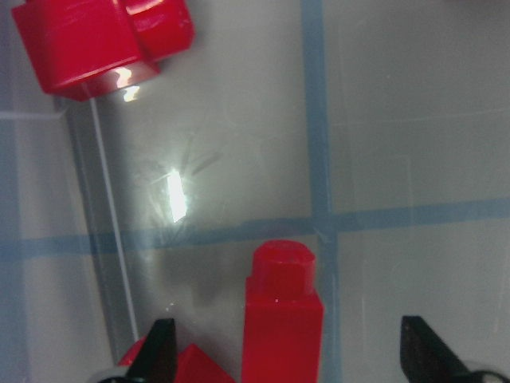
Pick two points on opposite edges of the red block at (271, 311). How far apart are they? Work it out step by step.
Physical size ≈ 3.1 cm
Edge pixels: (244, 310), (323, 313)
Apparent size = √((323 - 244)² + (313 - 310)²) = 79 px
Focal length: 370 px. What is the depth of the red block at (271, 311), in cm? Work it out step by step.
Depth = focal length × physical size / apparent size = 370 × 3.1 / 79 = 14.5 cm
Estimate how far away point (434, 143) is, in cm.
17.5
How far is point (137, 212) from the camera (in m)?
0.172
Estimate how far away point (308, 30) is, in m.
0.165
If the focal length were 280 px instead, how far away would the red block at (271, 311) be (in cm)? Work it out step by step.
Depth = focal length × physical size / apparent size = 280 × 3.1 / 79 = 11.0 cm
